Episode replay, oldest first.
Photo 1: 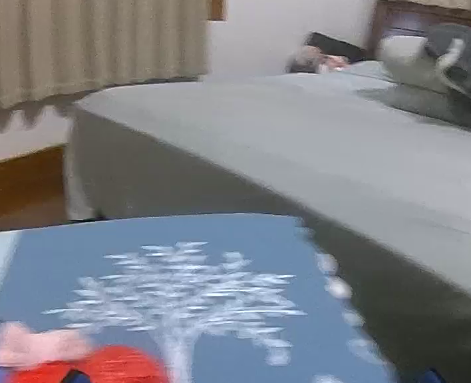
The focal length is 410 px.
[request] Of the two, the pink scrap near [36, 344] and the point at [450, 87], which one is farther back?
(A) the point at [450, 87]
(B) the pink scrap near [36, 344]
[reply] A
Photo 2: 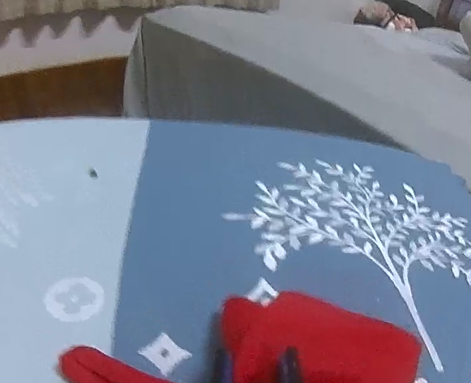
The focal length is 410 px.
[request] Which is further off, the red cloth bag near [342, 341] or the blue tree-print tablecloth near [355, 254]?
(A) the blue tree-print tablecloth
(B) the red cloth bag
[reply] A
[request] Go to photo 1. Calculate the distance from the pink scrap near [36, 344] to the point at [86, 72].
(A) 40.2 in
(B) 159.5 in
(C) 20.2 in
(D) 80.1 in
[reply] D
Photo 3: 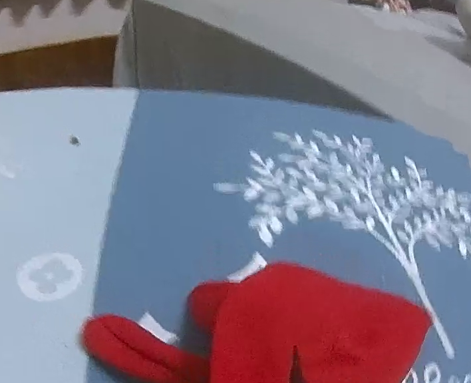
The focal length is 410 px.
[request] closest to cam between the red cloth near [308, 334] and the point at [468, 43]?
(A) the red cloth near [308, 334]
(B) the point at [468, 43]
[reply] A
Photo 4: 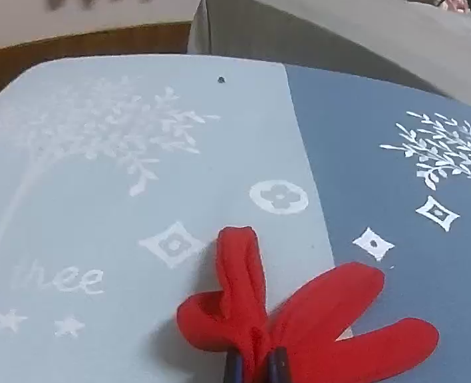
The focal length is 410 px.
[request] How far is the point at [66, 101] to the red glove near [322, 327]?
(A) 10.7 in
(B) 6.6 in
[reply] A
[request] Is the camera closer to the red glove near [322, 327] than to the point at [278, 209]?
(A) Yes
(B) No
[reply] A
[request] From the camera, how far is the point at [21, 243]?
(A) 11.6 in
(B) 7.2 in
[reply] B
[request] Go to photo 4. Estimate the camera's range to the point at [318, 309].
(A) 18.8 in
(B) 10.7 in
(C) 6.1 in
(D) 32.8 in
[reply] C
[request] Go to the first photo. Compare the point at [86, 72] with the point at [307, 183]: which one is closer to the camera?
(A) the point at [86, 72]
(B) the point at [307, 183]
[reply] B
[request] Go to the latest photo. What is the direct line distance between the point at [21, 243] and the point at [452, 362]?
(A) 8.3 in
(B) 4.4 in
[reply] A
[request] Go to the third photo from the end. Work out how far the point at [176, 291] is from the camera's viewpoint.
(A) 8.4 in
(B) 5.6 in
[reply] A
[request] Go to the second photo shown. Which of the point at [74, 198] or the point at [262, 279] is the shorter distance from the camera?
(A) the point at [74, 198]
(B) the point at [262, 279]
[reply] B
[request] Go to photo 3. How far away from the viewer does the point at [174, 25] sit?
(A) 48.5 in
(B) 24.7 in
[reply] A
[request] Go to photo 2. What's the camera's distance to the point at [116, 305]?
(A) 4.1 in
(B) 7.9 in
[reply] B
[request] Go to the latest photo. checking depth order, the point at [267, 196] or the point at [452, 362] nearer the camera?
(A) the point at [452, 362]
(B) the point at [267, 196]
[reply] A
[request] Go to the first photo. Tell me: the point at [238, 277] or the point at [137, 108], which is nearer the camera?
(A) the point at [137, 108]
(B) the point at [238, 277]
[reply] B
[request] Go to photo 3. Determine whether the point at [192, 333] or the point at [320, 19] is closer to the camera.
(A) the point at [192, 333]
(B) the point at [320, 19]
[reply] A
